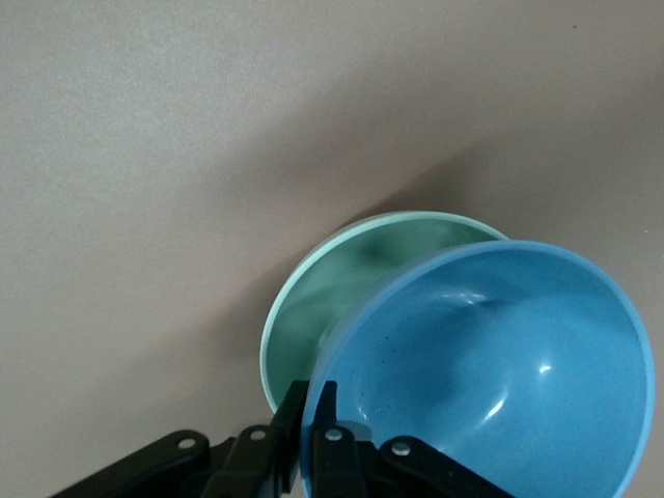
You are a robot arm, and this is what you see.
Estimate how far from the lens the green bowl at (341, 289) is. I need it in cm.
20.0

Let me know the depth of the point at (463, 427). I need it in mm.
180

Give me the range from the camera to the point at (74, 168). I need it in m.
0.188

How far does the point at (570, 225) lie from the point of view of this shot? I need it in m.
0.231

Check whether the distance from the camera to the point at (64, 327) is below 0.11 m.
no

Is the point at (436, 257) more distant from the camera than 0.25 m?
no

